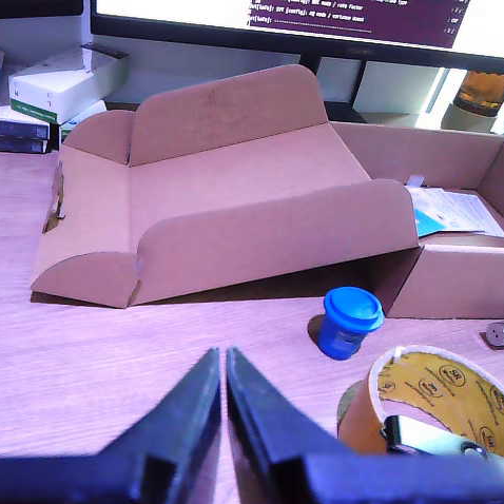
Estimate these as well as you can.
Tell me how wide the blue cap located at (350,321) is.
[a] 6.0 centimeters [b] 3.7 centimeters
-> [b]
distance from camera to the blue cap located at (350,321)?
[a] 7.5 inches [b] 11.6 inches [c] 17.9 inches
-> [b]
